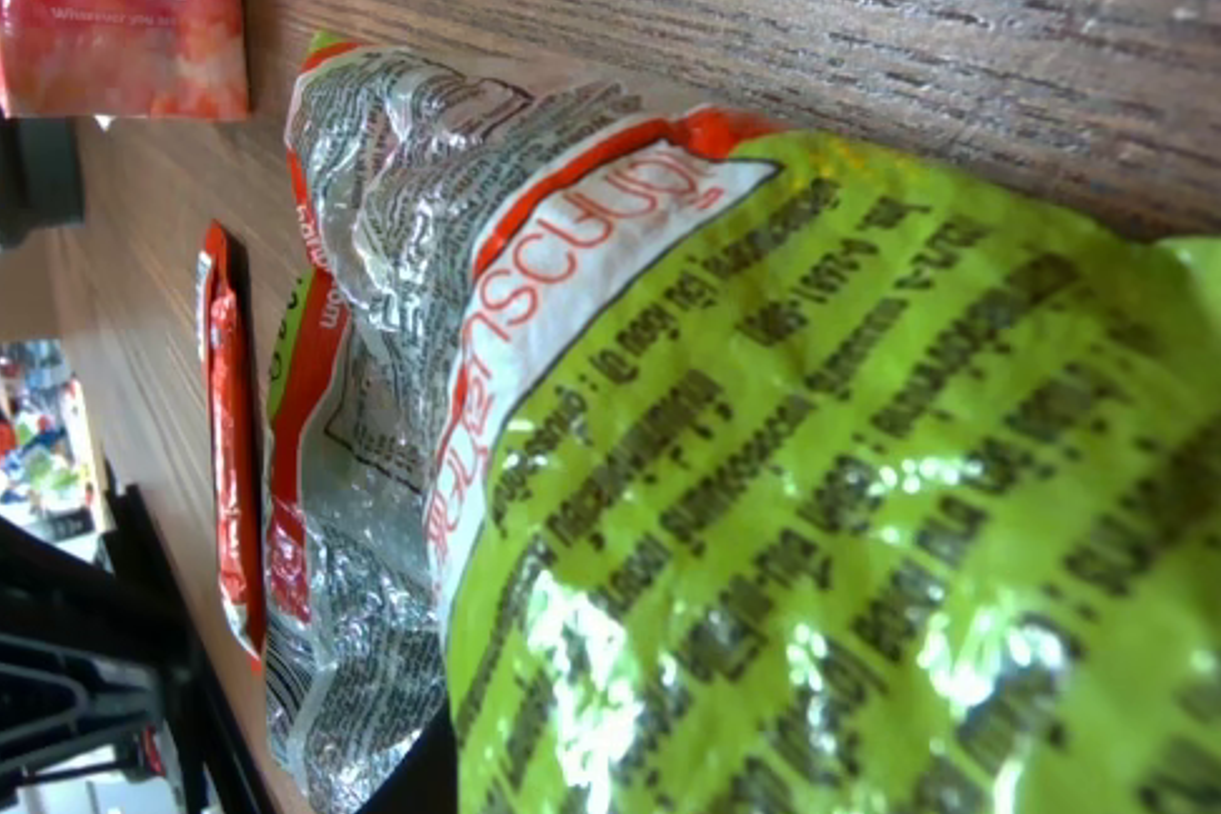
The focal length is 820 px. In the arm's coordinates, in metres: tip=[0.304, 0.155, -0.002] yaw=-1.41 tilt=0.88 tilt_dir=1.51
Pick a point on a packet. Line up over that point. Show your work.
Packet: at (109, 1)
Spot straight below the gripper: (683, 633)
Gap right in the image ≈ -0.150 m
Gap up in the image ≈ 0.091 m
Image right, in the arm's axes = (cos(yaw), sin(yaw)) = (cos(-1.41), sin(-1.41)) = (0.160, -0.987)
Image up, in the arm's axes = (-sin(yaw), cos(yaw)) = (0.987, 0.160)
Move = gap right × image right + gap up × image up = -0.150 × (0.160, -0.987) + 0.091 × (0.987, 0.160) = (0.066, 0.163) m
New position = tip + move = (0.304, 0.155) + (0.066, 0.163) = (0.370, 0.318) m
Length of the move = √(0.066² + 0.163²) = 0.176 m
Lined up before moving (within 0.02 m)? 0.176 ≥ 0.02, so no
